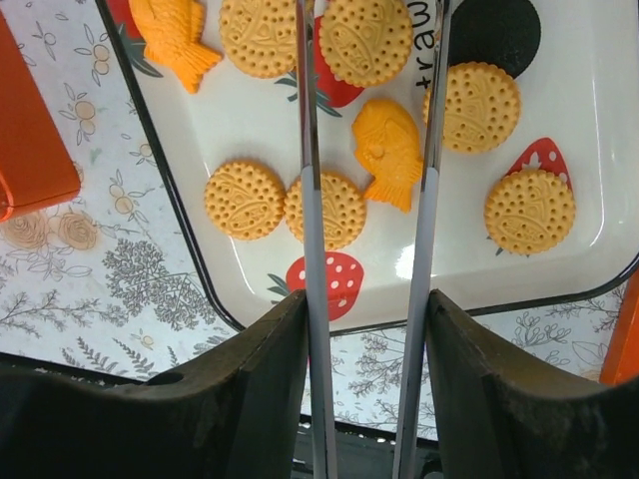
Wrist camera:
direction to move the round golden cookie at (x=531, y=199) to reach the orange box at (x=14, y=154), left or right: left
The way the round biscuit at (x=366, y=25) must go, vertically in the frame, to land at the orange box at (x=14, y=154) is down.
With the orange box at (x=14, y=154) as the reference, the round biscuit lies to the right in the picture.
The way the orange swirl cookie at (x=243, y=194) must go, vertically in the frame, to land at the round biscuit is up.
The orange box at (x=14, y=154), when compared with the orange swirl cookie at (x=243, y=194) in the photo, sits on the left.
Toward the round golden cookie at (x=531, y=199), the round biscuit must move in the image in this vertical direction: down.
